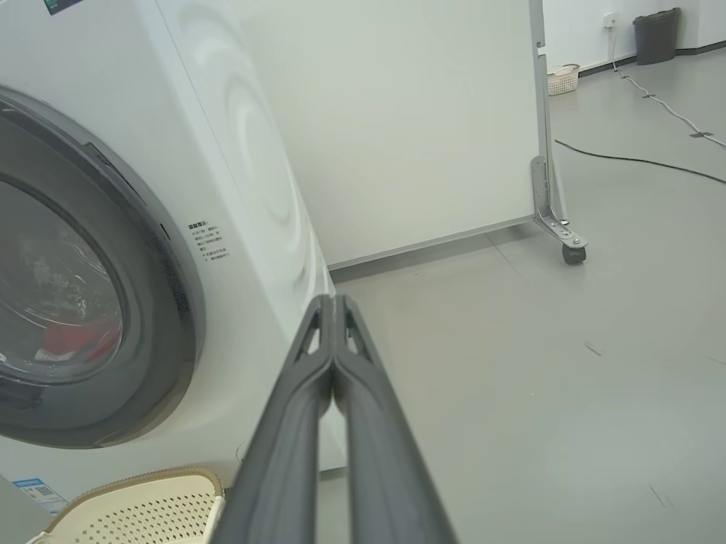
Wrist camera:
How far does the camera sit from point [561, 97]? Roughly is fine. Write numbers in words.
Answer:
Two thousand three hundred twenty-two millimetres
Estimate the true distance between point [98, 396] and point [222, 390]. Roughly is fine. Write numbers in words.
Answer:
One hundred fifty-eight millimetres
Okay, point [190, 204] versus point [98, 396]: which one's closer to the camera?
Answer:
Point [190, 204]
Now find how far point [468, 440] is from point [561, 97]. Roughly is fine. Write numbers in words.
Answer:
Two thousand three hundred sixty-nine millimetres
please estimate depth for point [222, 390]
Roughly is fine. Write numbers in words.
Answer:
Four hundred fifty-seven millimetres
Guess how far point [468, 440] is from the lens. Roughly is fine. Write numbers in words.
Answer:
Five hundred sixty-two millimetres
